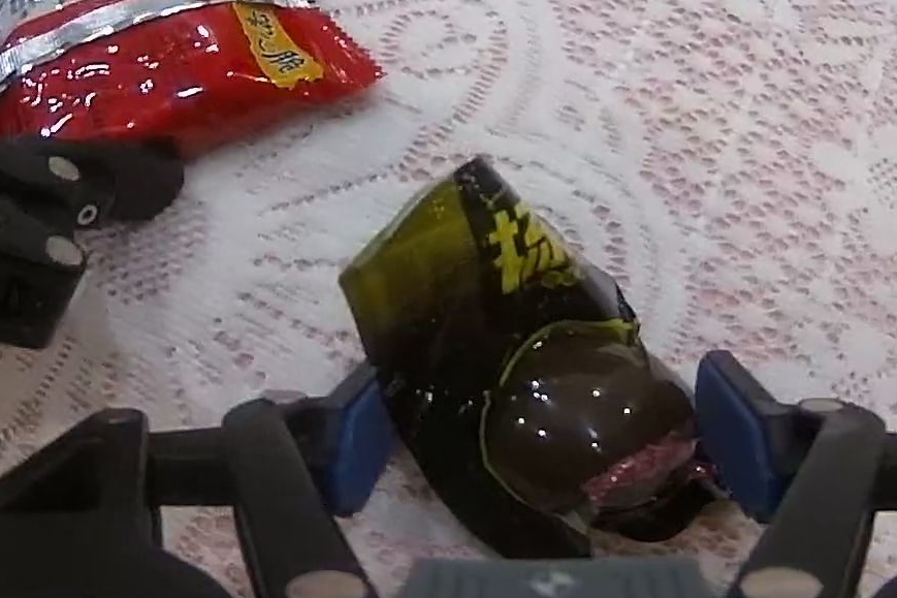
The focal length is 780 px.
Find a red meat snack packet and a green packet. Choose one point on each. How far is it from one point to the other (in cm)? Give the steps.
Red meat snack packet: at (186, 30), depth ≈ 17.5 cm
Green packet: at (542, 422), depth ≈ 12.4 cm
Difference across the image ≈ 11.9 cm
Depth difference = 17.5 - 12.4 = 5.1 cm
Distance = √(difference across the image² + depth difference²) = √(11.9² + 5.1²) = 12.9 cm
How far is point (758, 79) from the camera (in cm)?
23.3
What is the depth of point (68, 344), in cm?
15.1
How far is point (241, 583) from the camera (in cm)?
13.6
